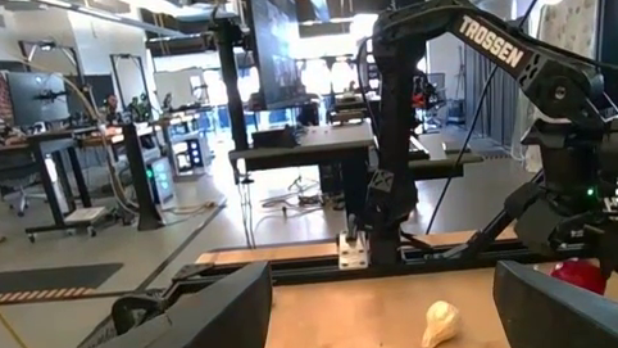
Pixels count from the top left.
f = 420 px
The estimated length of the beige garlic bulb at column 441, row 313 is 5.4 centimeters.
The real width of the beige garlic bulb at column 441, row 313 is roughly 3.8 centimeters.
